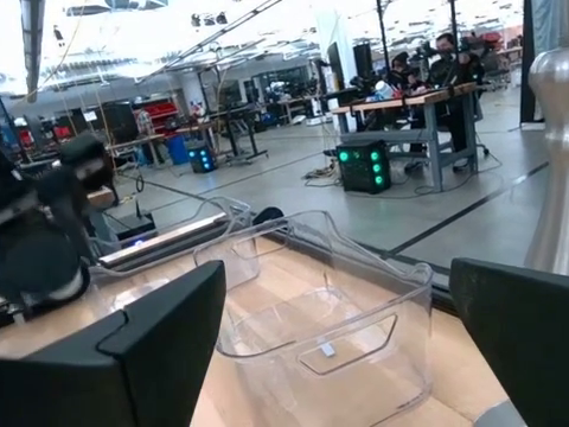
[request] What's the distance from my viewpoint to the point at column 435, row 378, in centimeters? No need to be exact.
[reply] About 32 cm.
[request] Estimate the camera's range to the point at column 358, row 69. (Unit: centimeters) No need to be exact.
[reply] About 358 cm.
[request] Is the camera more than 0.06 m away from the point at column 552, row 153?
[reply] Yep.
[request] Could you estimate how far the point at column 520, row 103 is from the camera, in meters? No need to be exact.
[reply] About 4.92 m.
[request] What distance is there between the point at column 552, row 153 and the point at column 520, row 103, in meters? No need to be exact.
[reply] About 5.84 m.
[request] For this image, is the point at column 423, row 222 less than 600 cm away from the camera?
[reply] Yep.
